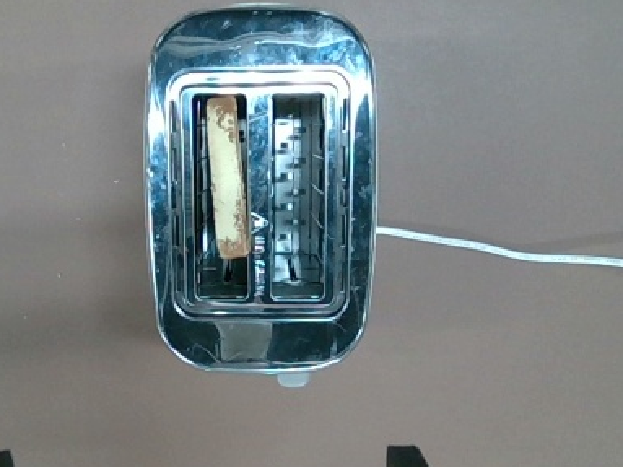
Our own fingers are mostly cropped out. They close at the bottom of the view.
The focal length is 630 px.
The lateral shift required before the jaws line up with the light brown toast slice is 6 mm right.
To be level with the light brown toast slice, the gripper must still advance 263 mm.
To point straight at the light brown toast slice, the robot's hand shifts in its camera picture up.
